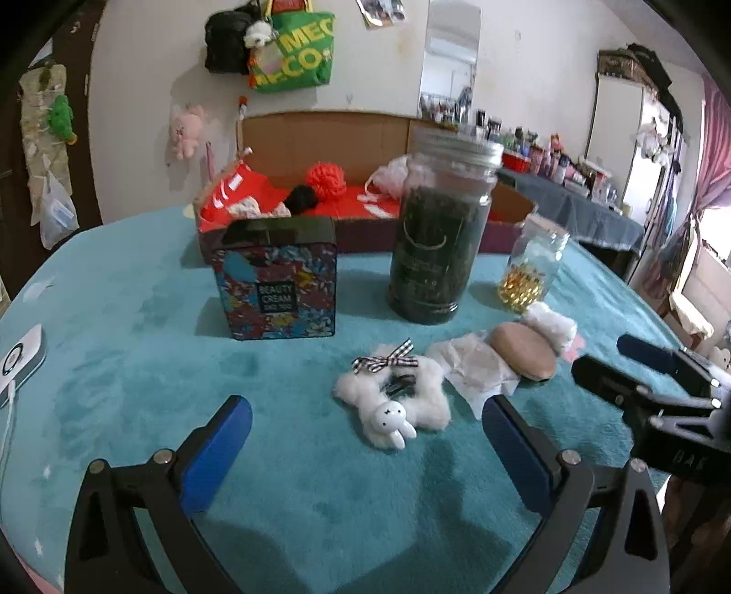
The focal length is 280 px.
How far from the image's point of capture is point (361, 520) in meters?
0.093

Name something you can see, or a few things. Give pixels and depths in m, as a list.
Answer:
- bunny clip [393, 406]: 0.121 m
- puff [523, 350]: 0.159 m
- tissue [480, 370]: 0.150 m

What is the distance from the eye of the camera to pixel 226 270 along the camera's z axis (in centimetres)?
13.4

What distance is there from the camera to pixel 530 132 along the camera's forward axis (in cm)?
105.9

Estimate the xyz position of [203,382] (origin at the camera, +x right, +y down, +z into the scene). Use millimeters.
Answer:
(-92, 37, 138)

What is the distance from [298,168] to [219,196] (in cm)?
18.8

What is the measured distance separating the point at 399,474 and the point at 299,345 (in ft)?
0.314

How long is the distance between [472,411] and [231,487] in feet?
0.417

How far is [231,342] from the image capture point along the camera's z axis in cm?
16.3

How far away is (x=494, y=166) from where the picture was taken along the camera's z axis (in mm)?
128

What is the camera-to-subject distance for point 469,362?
0.507 ft

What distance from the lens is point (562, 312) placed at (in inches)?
8.70

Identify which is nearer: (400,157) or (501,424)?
(501,424)

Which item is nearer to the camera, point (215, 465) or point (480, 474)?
point (215, 465)

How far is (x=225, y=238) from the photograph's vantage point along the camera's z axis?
0.134 m

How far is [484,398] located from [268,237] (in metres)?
0.143

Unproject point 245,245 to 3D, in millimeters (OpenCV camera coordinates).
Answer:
(-61, -37, 130)

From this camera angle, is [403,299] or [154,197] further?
[154,197]
